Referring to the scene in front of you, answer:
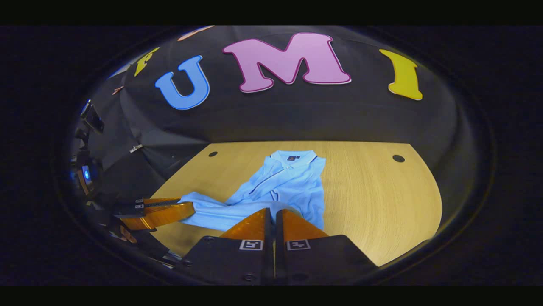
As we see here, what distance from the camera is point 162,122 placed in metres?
0.59

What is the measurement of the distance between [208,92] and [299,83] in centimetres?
37.6

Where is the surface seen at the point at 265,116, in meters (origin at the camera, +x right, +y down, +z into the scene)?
(-0.027, -0.188, 0.536)

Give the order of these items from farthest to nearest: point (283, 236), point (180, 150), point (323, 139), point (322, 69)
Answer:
point (180, 150), point (323, 139), point (322, 69), point (283, 236)

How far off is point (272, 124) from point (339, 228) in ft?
1.64

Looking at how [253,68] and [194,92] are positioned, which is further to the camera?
[194,92]

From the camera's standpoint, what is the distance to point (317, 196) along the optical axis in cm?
35.3

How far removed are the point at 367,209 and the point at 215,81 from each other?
710 mm

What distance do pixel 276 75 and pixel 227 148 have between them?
505 millimetres

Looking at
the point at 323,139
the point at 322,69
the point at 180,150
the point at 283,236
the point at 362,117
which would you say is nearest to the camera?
the point at 283,236

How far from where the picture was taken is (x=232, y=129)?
646mm

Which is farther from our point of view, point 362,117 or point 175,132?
point 175,132

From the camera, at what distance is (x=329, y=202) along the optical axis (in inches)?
12.97

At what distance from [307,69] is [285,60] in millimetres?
76

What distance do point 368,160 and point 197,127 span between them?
0.83m

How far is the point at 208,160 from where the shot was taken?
0.66 m

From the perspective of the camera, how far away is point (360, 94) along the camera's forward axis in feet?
1.16

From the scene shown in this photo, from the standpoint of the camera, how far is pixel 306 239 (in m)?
0.07

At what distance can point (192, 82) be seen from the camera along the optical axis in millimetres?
426

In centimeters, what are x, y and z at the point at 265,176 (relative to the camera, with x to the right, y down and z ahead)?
(-2.2, 7.7, 46.1)

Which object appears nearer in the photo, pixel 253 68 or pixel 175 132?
pixel 253 68

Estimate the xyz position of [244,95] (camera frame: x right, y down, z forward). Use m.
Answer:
(-0.108, -0.266, 0.466)

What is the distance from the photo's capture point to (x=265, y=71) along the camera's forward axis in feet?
1.21
